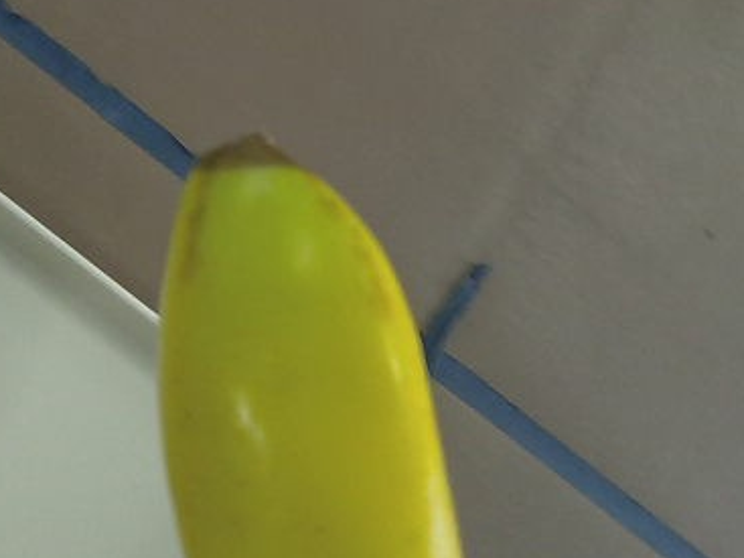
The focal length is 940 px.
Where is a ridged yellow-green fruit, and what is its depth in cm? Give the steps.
Location: (299, 425)
Edge pixels: (167, 456), (430, 405)
Span in the image = sqrt((430 - 167)**2 + (456 - 405)**2) = 268 px
Real span ~ 3.4 cm
Depth = focal length * real span / span in the image = 940 * 3.4 / 268 = 11.9 cm
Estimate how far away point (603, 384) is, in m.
0.330
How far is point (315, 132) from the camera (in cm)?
30.9
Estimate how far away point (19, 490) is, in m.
0.258
